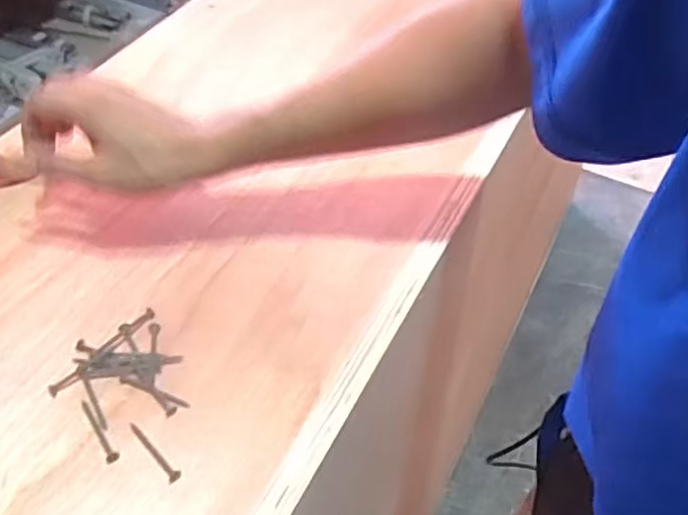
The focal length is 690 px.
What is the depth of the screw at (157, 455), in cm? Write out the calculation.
Endpoints: (133, 423), (175, 482)
True size ≈ 4.2 cm
Size in pixels = √((175 - 133)² + (482 - 423)²) = 72 px
Distance from the camera = focal length · true size / size in pixels = 690 · 4.2 / 72 = 40.2 cm
